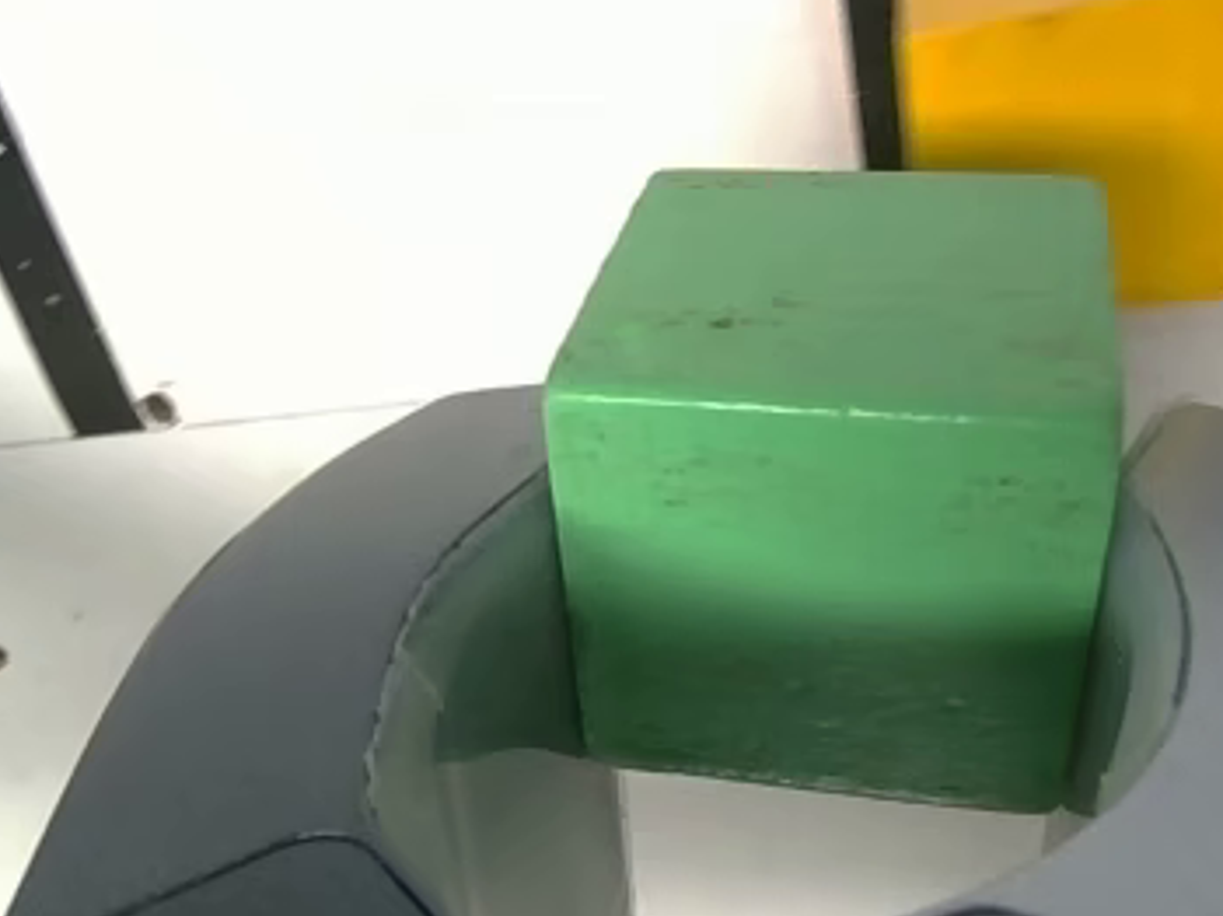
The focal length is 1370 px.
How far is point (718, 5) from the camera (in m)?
0.244
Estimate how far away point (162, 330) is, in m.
0.302
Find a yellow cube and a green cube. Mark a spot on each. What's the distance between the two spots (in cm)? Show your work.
Yellow cube: pixel (1081, 110), depth ~ 16.8 cm
Green cube: pixel (840, 473), depth ~ 9.6 cm
Difference across the image ~ 6.4 cm
Depth difference = 16.8 - 9.6 = 7.2 cm
Total distance = sqrt(difference across the image**2 + depth difference**2) = sqrt(6.4**2 + 7.2**2) = 9.6 cm
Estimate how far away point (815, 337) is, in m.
0.101
